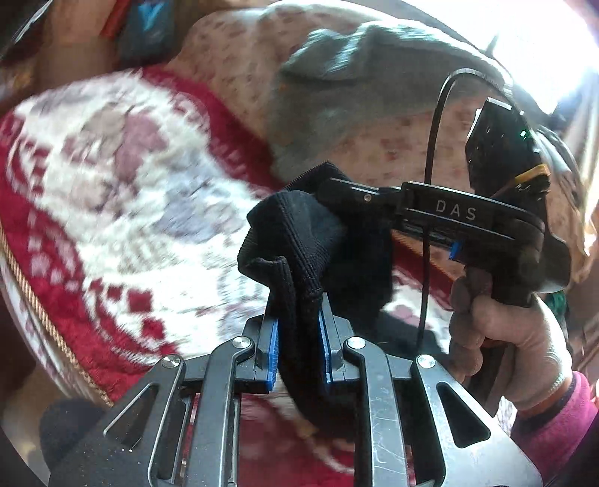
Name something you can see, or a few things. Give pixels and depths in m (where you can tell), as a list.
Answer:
- pink sleeve (557,422)
- black pants (299,240): 0.105 m

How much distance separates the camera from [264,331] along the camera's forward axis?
0.09 m

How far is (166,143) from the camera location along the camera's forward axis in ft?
0.99

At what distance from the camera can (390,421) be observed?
0.145ft

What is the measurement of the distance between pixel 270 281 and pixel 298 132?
0.40 m

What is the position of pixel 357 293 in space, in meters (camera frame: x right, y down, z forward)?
(0.042, 0.033, 0.153)

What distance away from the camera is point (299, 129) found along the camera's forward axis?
0.41 metres

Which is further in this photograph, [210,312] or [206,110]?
[206,110]

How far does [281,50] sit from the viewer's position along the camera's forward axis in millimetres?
409

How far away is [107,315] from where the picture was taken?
156mm

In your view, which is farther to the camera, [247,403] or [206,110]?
[206,110]

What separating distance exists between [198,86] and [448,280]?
29.17 inches

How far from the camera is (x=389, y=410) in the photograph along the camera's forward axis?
48mm

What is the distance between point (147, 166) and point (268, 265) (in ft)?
0.98

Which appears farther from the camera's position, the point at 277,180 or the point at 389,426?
the point at 277,180

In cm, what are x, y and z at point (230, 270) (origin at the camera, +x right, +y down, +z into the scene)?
(-7.4, 2.8, 24.9)

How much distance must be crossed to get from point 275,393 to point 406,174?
46.4 centimetres

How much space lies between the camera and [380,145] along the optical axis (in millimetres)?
438
